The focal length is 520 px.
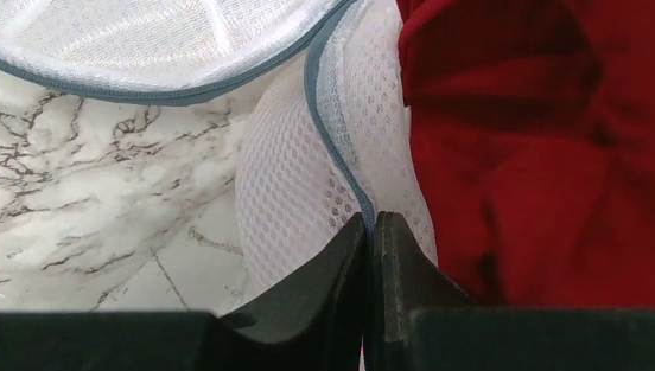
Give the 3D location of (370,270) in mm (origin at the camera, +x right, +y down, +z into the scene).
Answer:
(8, 16, 98)

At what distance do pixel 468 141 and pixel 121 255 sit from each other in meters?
0.140

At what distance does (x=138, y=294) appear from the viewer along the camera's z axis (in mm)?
214

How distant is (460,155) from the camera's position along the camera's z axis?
162 millimetres

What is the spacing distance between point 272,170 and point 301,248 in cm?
2.8

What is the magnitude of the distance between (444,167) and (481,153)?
0.013 metres

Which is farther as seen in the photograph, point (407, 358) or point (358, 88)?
point (358, 88)

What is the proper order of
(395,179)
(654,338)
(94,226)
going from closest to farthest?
(654,338), (395,179), (94,226)

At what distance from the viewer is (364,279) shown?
9.5 centimetres

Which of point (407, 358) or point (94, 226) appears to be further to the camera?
point (94, 226)

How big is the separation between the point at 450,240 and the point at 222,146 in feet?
0.376

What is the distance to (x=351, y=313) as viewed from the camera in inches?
3.29

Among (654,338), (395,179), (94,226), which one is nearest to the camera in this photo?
(654,338)

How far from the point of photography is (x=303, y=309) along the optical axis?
8.0cm

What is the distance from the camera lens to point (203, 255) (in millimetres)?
225

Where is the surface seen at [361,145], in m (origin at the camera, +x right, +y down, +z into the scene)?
(0.011, -0.012, 0.158)

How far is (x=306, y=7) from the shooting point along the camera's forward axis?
0.682 feet

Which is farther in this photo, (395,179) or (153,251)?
(153,251)

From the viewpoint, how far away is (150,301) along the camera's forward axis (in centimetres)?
21.6

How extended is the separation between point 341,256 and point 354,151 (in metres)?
0.058

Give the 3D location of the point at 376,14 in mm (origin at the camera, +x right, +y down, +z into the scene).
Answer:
(16, -56, 165)

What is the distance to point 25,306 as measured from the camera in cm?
19.9

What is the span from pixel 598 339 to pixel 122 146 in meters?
0.207
